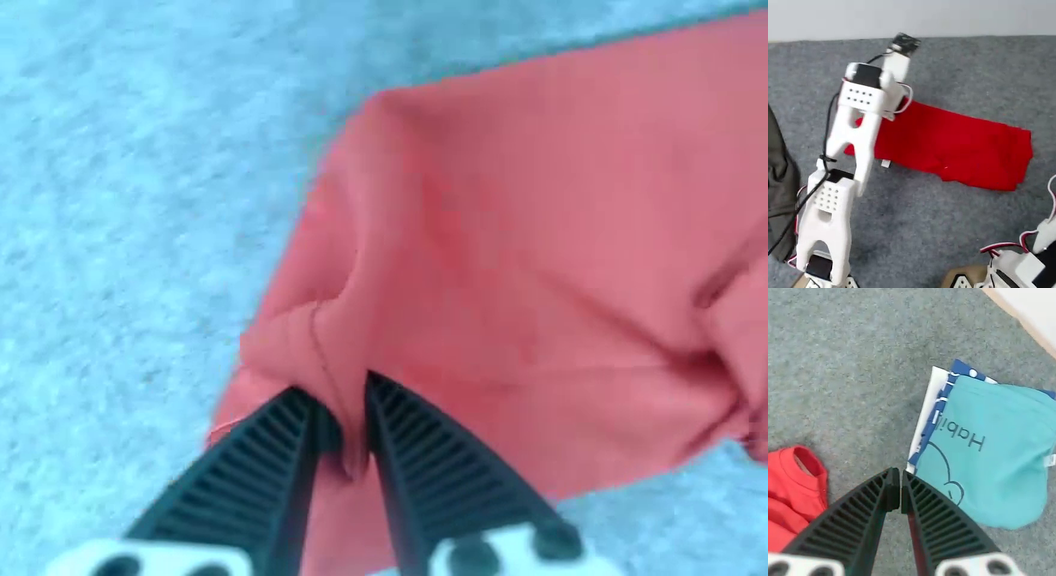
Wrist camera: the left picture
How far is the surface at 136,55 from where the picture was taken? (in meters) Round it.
Roughly 0.19 m.
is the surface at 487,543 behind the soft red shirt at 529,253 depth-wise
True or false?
false
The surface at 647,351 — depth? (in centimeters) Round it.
17 cm from the camera.
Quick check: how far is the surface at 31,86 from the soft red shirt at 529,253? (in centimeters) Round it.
Looks like 19 cm.
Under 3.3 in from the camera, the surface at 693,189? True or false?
false
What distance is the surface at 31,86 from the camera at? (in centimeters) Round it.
About 20 cm from the camera.
